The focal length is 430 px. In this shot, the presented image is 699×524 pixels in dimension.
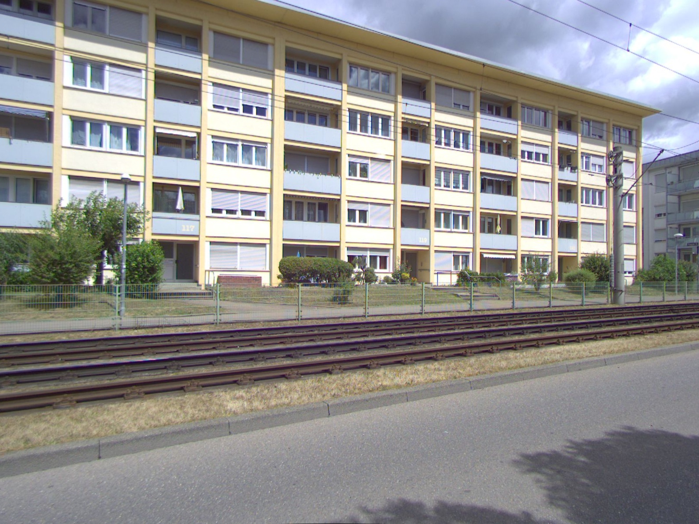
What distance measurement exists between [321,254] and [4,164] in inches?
568

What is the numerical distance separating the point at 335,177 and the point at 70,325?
16.9 meters

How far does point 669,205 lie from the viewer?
48.3 meters

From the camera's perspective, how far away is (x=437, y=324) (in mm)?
12441

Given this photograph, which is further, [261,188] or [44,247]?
[261,188]

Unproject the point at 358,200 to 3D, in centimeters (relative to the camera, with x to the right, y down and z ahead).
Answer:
(53, -355, 2576)

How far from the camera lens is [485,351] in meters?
8.80

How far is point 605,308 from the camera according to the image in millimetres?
19348

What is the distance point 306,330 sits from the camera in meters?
10.2

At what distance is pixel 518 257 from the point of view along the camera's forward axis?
30.9 m

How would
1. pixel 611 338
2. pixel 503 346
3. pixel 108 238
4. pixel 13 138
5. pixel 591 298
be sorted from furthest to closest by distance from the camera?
pixel 591 298, pixel 13 138, pixel 108 238, pixel 611 338, pixel 503 346

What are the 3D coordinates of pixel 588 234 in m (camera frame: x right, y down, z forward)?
(18.97, -2.08, 34.88)

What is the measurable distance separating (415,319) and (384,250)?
12.9 metres

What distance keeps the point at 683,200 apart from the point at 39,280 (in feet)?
191

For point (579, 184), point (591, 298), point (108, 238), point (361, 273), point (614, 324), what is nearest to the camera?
point (614, 324)

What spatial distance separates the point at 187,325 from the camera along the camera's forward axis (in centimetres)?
1126

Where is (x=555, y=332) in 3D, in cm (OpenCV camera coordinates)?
(481, 159, 1024)

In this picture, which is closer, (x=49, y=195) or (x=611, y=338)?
(x=611, y=338)

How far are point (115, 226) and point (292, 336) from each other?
32.1ft

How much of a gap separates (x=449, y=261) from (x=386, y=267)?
4869 mm

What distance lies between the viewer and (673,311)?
16.6 m

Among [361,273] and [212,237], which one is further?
[361,273]

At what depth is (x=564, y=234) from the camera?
109ft
